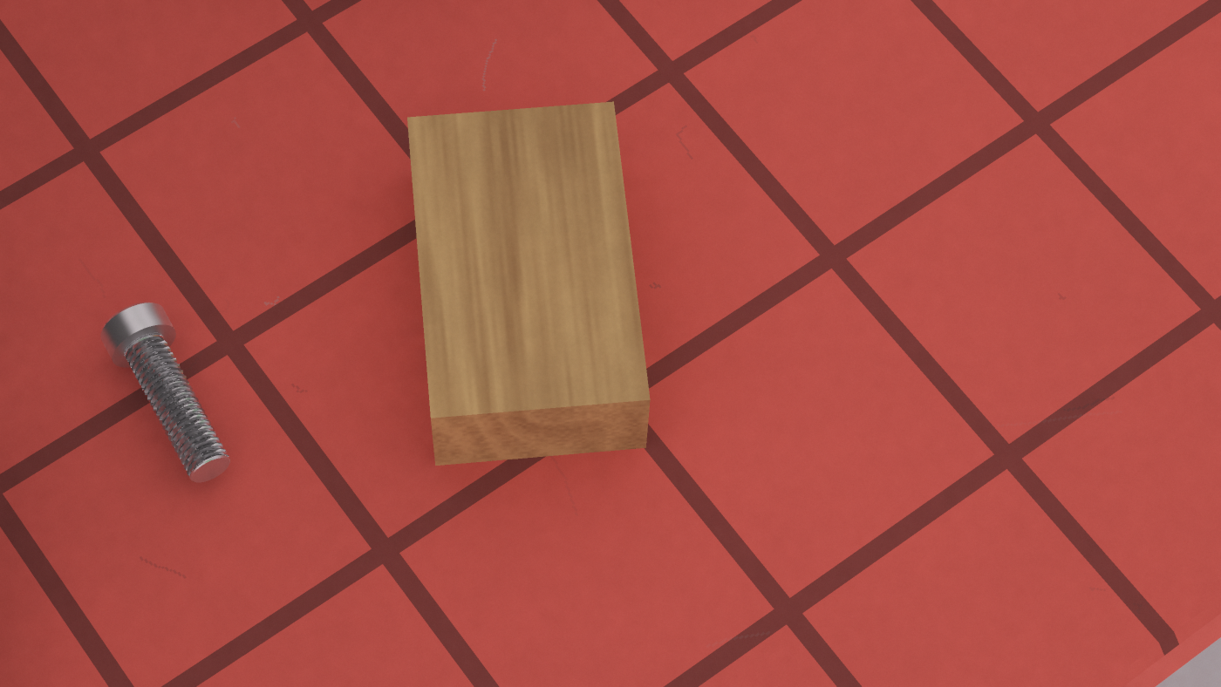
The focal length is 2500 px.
Operator: Given 200 millimeters, is the spot at pixel 1087,531 nearer the camera than that? Return a boolean.
Robot: False
Operator: Given 180 millimeters, is the bolt at 165,385 nearer the camera than that? Return a boolean.
Robot: False
Operator: Given 300 millimeters, is the block at 527,284 nearer the camera than that? Return a boolean.
Robot: False
Operator: Given 1000 millimeters, is the spot at pixel 1205,399 nearer the camera than that? Return a boolean.
Robot: True
Operator: Given 300 millimeters, is the spot at pixel 573,273 nearer the camera than that? Return a boolean.
Robot: False
